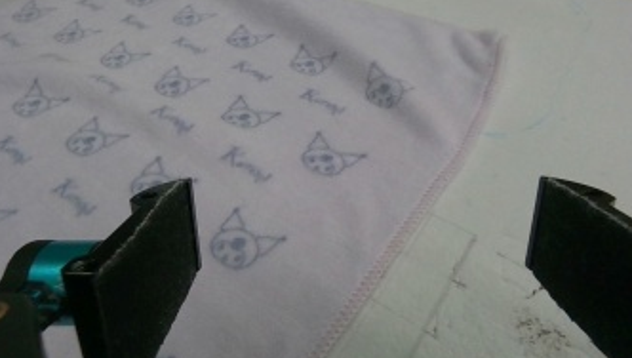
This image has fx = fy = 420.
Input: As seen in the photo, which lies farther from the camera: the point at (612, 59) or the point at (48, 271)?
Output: the point at (612, 59)
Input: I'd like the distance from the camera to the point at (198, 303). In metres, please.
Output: 0.153 m
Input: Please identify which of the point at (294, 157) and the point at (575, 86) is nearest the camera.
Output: the point at (294, 157)
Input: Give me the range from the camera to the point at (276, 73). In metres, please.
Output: 0.247 m
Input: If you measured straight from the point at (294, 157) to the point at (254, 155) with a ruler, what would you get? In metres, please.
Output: 0.019 m
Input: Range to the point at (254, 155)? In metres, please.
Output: 0.201 m
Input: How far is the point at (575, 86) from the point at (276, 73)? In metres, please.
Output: 0.172 m
